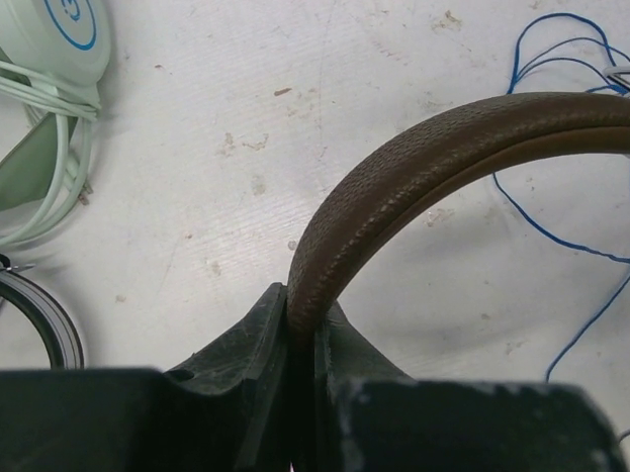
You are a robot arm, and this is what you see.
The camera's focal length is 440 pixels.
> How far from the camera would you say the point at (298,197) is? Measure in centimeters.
Somewhere near 31.0 centimeters.
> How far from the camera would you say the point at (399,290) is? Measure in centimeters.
Somewhere near 29.8 centimeters.
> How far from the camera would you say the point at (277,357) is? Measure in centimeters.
Somewhere near 9.0 centimeters.
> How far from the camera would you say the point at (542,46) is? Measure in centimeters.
Somewhere near 29.1 centimeters.
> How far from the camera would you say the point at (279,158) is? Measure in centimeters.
Somewhere near 31.4 centimeters.
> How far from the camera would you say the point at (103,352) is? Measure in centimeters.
Somewhere near 32.7 centimeters.
